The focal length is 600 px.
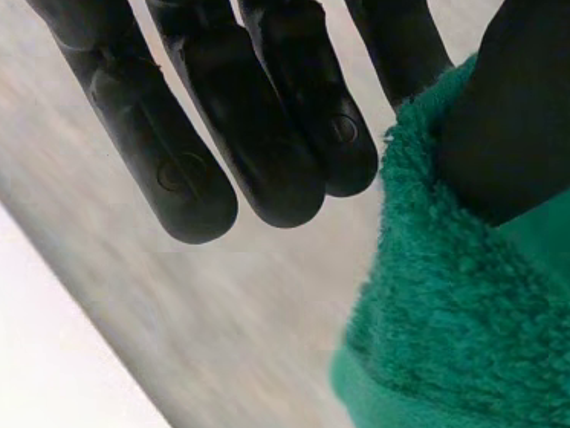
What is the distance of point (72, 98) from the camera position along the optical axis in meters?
0.65

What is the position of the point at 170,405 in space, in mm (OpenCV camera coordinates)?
(-119, 202, 641)

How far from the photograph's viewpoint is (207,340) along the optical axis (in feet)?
2.07

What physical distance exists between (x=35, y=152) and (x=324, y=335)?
356 millimetres

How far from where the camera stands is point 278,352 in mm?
618

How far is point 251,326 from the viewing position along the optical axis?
62.2cm

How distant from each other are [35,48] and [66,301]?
264mm

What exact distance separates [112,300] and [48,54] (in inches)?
10.35

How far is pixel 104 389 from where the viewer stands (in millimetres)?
628

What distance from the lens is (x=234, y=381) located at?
2.057 feet

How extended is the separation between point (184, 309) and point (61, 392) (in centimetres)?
14.0

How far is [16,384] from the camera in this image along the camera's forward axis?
1.964 ft

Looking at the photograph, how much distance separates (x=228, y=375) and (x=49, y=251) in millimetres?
229

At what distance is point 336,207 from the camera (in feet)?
1.98

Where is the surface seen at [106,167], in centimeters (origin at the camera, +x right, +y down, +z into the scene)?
(-18.2, -4.8, 64.6)

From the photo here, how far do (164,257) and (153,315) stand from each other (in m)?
0.06

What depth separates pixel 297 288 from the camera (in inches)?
24.12

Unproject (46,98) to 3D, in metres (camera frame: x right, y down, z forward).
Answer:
(-0.244, -0.119, 0.654)
